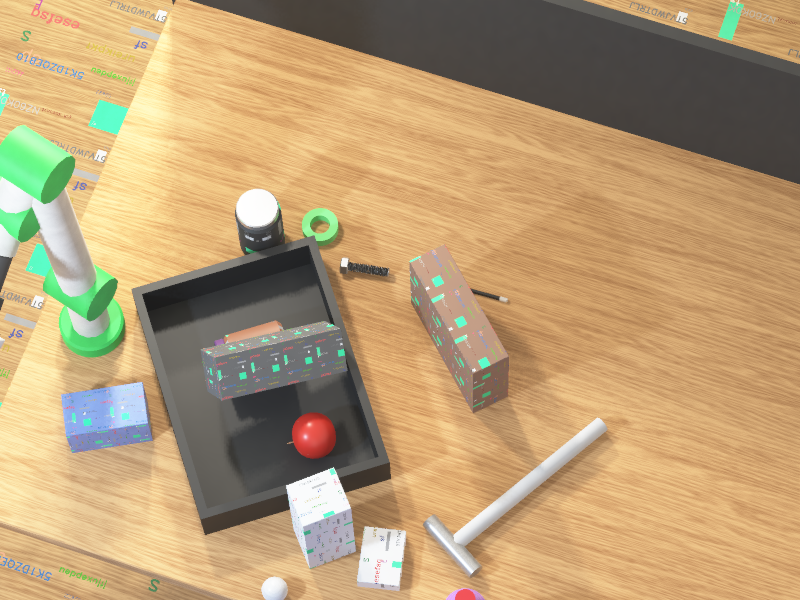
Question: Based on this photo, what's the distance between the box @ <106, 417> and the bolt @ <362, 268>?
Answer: 0.48 m or so.

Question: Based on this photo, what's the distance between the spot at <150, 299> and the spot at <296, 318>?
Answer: 0.23 m or so.

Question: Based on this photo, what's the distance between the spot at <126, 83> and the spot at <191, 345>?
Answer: 1.18 m or so.

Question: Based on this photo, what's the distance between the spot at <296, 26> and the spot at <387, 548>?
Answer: 0.92 m or so.

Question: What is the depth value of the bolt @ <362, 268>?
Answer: About 4.73 m from the camera.

